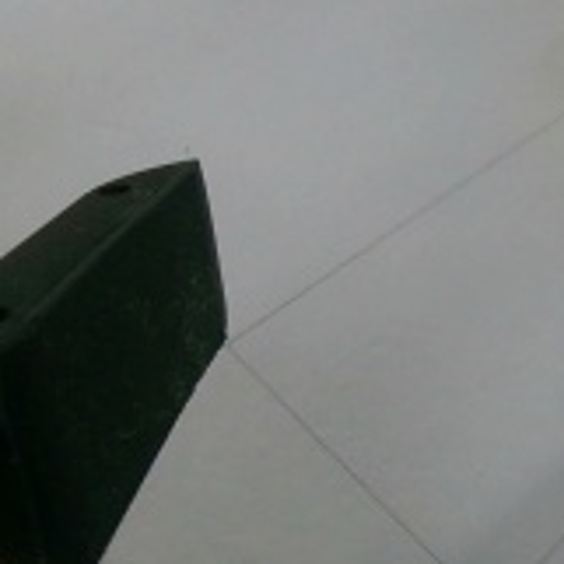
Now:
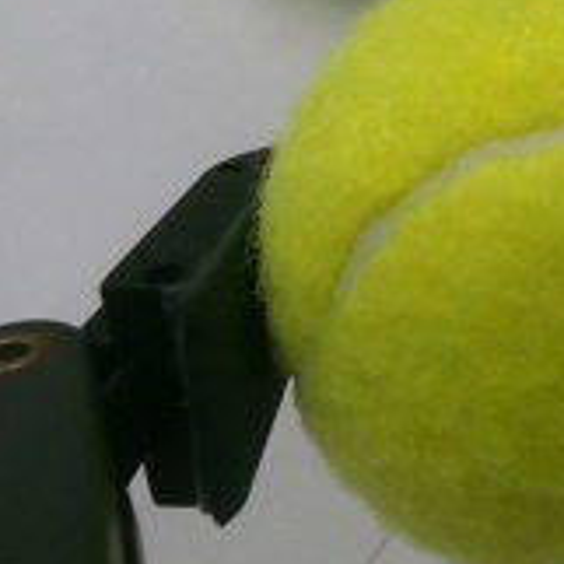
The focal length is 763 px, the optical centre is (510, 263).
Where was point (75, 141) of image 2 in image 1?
out of view
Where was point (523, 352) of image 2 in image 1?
out of view
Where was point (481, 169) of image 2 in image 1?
out of view
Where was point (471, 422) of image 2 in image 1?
out of view
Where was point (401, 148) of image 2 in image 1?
out of view
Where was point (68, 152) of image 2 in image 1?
out of view
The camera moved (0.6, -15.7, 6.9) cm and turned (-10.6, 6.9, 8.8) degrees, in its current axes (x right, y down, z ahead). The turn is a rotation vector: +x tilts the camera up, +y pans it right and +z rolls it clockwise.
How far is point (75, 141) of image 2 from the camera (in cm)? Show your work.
Same point in image 1: out of view, so can't triangulate
Estimated depth ≈ 22.2 cm
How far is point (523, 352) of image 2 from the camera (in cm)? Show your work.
Same point in image 1: out of view, so can't triangulate
Estimated depth ≈ 6.9 cm
